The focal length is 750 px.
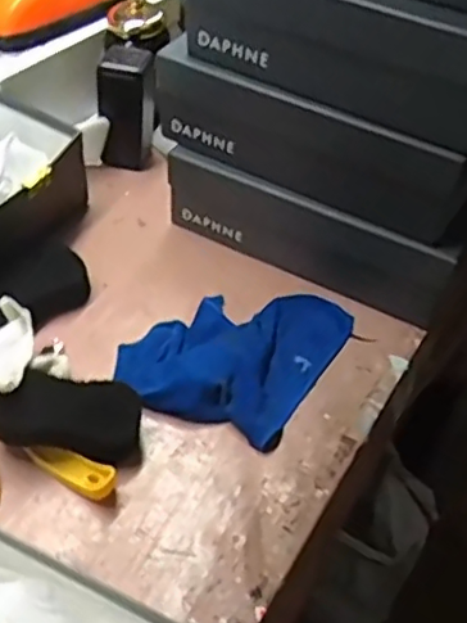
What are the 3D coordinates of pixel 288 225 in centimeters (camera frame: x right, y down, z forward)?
(5.1, -8.2, 72.7)

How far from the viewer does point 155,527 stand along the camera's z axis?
577mm

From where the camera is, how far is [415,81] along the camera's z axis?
57.4cm

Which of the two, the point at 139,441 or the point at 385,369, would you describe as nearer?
the point at 139,441

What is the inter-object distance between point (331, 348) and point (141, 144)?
1.114 ft

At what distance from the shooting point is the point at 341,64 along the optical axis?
60.9cm

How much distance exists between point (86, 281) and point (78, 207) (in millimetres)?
93

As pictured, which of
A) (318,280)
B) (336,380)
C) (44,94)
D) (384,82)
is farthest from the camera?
(44,94)

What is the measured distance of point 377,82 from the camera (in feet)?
1.960

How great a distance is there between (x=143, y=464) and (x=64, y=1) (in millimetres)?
522

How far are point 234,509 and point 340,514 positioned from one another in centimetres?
19.7

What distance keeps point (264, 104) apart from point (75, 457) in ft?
1.141

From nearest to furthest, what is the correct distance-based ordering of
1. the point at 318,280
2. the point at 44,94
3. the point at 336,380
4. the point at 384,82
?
the point at 384,82
the point at 336,380
the point at 318,280
the point at 44,94

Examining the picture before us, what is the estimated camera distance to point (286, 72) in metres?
0.641

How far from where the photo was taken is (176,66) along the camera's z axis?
0.690m

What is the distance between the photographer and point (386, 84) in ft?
1.944

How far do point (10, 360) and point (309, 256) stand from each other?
12.13 inches

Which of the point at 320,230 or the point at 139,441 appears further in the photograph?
the point at 320,230

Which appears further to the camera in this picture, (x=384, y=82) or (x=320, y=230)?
(x=320, y=230)

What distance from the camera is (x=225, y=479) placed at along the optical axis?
0.613 m

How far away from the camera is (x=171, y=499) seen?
0.598 metres

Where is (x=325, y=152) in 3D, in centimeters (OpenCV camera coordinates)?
(7.9, -14.0, 66.9)

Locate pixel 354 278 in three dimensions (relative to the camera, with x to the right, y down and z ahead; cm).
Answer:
(11.5, -3.2, 73.2)
